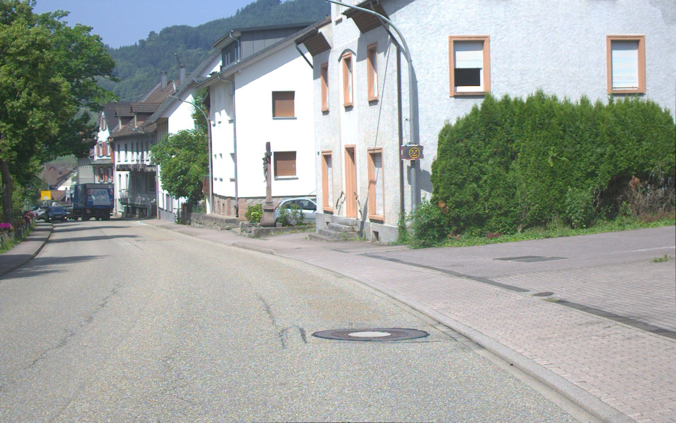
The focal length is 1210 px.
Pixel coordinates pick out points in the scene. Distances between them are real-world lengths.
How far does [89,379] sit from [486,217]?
21548 millimetres

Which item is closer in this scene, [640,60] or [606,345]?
[606,345]

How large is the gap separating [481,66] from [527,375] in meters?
26.2

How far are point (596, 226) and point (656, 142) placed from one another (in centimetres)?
278

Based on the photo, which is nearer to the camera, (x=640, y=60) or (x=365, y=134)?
(x=640, y=60)

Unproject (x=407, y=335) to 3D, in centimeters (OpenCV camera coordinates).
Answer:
(79, 139, 1319)

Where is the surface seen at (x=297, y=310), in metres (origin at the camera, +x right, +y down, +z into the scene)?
(-0.51, 1.35, 15.94)

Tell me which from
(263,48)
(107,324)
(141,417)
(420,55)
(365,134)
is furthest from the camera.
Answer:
(263,48)

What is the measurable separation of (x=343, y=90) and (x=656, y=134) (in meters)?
14.0

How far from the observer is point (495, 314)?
1438 centimetres

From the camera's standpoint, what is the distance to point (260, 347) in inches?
473

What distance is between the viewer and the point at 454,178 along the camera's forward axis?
30.6m

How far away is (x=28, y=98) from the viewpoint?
52457mm

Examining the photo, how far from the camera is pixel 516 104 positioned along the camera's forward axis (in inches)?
1234

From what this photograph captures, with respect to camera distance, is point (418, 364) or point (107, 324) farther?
point (107, 324)

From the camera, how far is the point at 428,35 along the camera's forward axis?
35.2 m

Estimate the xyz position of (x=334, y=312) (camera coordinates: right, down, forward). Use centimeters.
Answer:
(-1, 136, 1572)

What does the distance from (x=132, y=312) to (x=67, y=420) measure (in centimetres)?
766

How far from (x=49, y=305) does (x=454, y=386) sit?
931 cm

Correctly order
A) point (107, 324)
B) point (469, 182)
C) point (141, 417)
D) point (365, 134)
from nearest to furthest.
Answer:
point (141, 417), point (107, 324), point (469, 182), point (365, 134)

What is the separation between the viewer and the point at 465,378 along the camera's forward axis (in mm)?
9967

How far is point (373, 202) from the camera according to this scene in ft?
128

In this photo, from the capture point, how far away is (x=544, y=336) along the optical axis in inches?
479
